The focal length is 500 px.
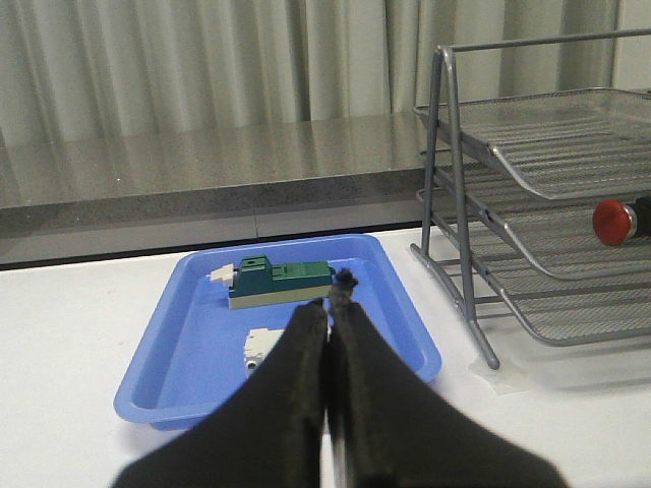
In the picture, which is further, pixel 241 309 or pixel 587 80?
pixel 587 80

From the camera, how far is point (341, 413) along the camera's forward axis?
90 mm

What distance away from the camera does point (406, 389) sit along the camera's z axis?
77 mm

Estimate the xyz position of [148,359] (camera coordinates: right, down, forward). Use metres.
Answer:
(-0.159, 0.123, 0.448)

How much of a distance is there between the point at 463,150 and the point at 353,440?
1.413ft

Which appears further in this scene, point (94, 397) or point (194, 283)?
point (194, 283)

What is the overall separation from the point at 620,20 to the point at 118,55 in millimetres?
1292

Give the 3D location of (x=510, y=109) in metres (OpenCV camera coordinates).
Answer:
(0.249, -0.152, 0.680)

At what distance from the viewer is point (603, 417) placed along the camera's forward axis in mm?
376

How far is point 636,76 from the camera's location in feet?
4.46

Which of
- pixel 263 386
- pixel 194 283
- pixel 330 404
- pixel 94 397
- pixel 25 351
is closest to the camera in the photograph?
pixel 263 386

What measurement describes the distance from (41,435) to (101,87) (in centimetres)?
110.1

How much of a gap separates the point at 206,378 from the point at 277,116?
0.99 m

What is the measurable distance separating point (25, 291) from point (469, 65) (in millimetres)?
1161

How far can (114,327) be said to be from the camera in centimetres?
56.2

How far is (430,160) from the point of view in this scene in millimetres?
569

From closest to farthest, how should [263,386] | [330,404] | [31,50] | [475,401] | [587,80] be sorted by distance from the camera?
[263,386]
[330,404]
[475,401]
[31,50]
[587,80]

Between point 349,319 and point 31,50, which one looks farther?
point 31,50

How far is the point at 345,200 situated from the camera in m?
0.76

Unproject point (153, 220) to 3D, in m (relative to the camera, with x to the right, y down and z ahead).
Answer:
(-0.257, -0.002, 0.741)

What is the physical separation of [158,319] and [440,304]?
30.0cm

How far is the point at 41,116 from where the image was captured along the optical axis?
1326 millimetres

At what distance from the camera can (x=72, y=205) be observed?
718 millimetres
